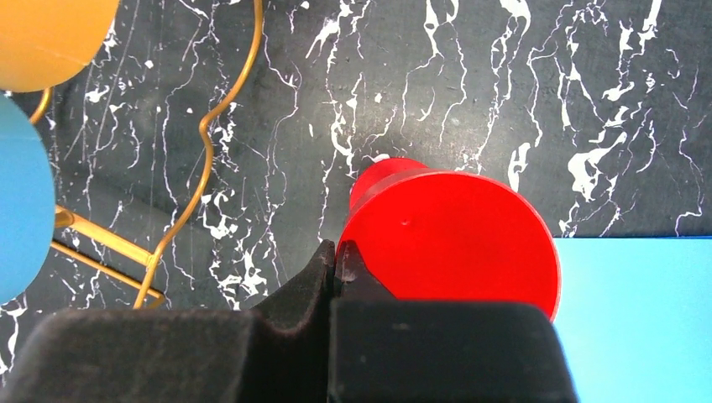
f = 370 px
The photo places pixel (591,111) at a depth of 27.9 centimetres.
The vector from pixel (626,327) to pixel (687,98) has a length of 18.6 centimetres.
Depth-wise, of pixel (247,73) and pixel (469,228), the nearer is pixel (469,228).
Pixel (405,132) sits 29.1 centimetres from the camera.
